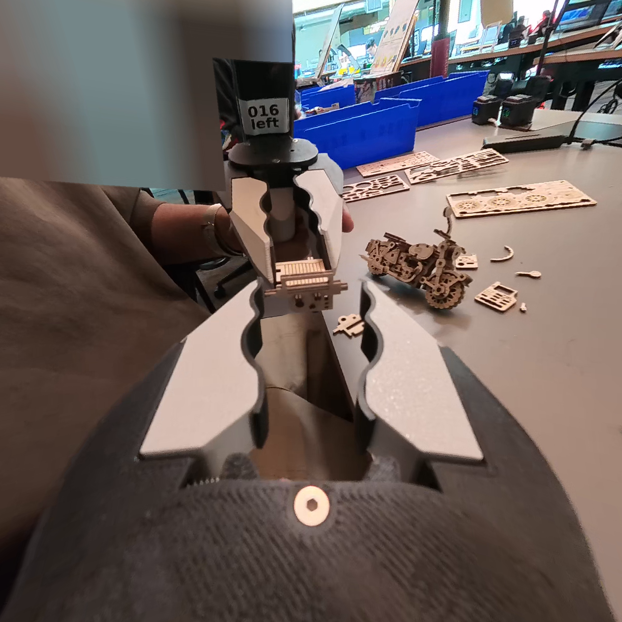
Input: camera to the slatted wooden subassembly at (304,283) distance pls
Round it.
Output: The depth of the slatted wooden subassembly at (304,283) is 14 centimeters.
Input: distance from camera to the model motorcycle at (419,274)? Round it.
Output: The depth of the model motorcycle at (419,274) is 29 centimeters.
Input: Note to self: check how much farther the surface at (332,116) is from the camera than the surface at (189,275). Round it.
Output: The surface at (332,116) is more remote from the camera than the surface at (189,275) by 38 centimeters.
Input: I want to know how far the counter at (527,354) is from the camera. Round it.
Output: The counter at (527,354) has a depth from the camera of 22 centimeters.
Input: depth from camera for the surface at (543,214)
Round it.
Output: The range from the camera to the surface at (543,214) is 37 centimeters.
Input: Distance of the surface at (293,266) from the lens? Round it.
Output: The surface at (293,266) has a depth from the camera of 17 centimeters.
